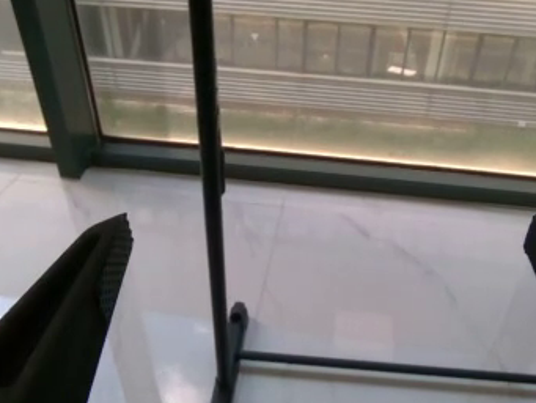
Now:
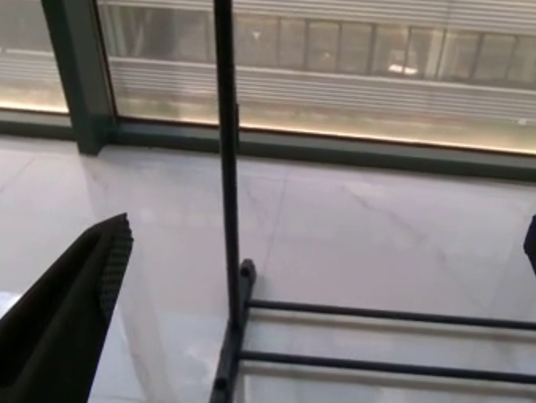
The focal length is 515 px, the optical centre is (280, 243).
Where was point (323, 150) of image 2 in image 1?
[322, 173]
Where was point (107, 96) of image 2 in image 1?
[90, 113]
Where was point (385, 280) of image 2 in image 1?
[390, 325]
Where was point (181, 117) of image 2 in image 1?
[170, 136]
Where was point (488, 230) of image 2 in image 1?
[501, 264]
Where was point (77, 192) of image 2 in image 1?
[58, 219]
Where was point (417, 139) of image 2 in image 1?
[423, 161]
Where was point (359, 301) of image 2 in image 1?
[361, 350]
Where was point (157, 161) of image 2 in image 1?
[145, 185]
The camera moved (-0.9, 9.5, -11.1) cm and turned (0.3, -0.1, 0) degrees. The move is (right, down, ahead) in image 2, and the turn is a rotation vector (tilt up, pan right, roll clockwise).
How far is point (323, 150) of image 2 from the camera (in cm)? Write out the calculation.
Same point in image 1: (322, 173)
Lens distortion: small
Corrected for the turn = (322, 173) rotated by (-0.3, 0.1, 0) degrees = (323, 176)
Disparity in y = 176 - 150 = 26 px
Pixels from centre = 176 - 243 = -67 px
Depth = (focal length × move down - pixels from centre × move ahead) / disparity = (515 × 9.5 - (-67) × (-11.1)) / 26 = (4892.5 - 743.7) / 26 = 4148.8 / 26 = 159.6 cm
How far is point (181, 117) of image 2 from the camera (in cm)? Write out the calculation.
Same point in image 1: (170, 136)
Lens distortion: small
Corrected for the turn = (170, 136) rotated by (-0.3, 0.1, 0) degrees = (171, 139)
Disparity in y = 139 - 117 = 22 px
Pixels from centre = 139 - 243 = -104 px
Depth = (focal length × move down - pixels from centre × move ahead) / disparity = (515 × 9.5 - (-104) × (-11.1)) / 22 = (4892.5 - 1154.4) / 22 = 3738.1 / 22 = 169.9 cm
